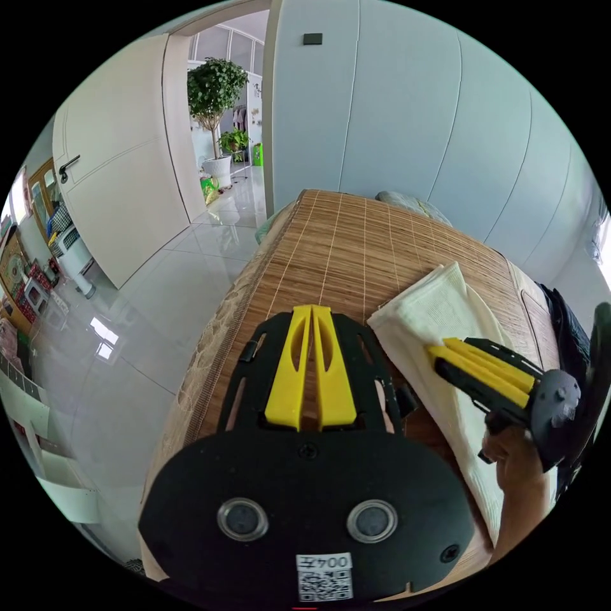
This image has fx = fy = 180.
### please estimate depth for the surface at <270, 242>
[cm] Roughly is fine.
41 centimetres

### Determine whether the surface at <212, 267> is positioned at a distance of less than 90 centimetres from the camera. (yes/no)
No

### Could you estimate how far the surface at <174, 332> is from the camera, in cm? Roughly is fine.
100 centimetres

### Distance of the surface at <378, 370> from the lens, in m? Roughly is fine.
0.08 metres

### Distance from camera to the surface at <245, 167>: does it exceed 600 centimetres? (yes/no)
No

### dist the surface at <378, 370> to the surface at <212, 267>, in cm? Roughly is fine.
159 centimetres

